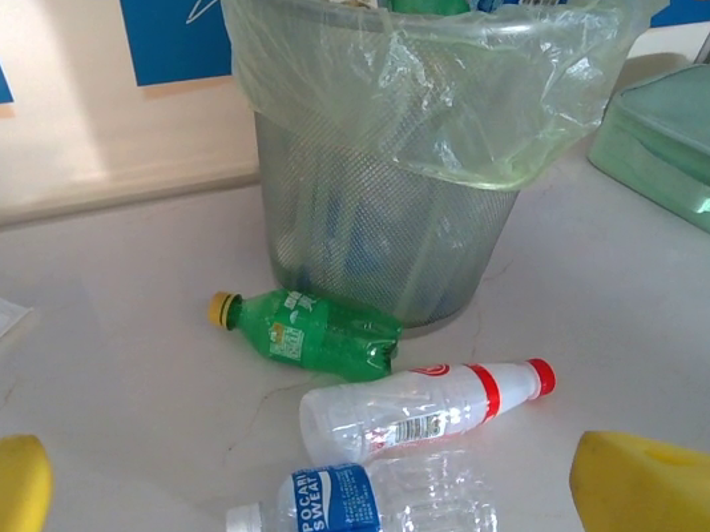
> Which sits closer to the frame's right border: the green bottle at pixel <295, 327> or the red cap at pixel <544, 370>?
the red cap
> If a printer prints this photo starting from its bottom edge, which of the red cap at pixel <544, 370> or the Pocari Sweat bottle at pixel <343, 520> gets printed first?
the Pocari Sweat bottle
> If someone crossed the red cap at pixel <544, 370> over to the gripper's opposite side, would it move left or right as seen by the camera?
left
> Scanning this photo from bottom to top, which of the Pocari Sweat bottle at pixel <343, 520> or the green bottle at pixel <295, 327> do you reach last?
the green bottle
